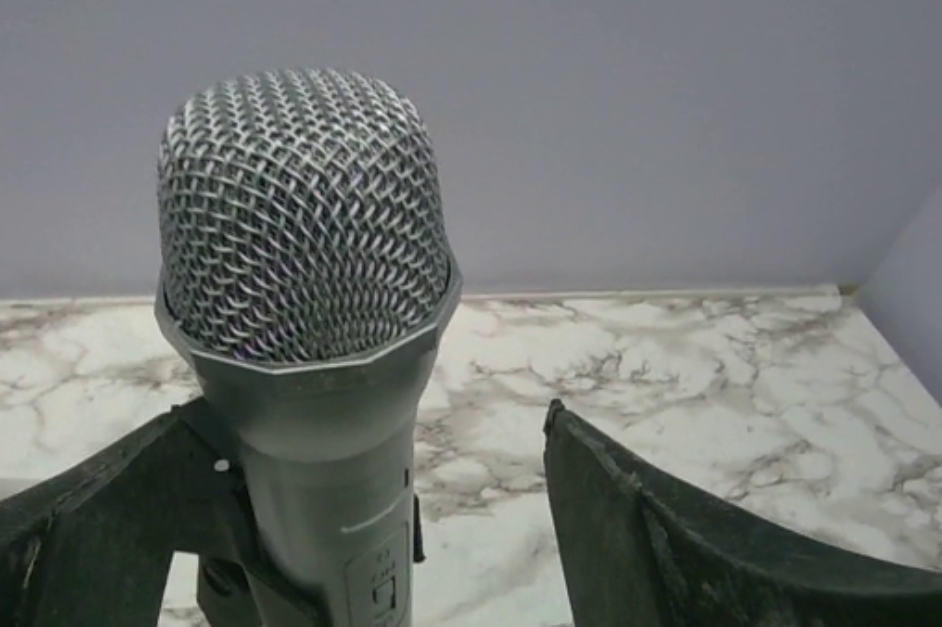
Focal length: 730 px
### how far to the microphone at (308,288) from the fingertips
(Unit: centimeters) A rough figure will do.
Around 6 centimeters, I'd say.

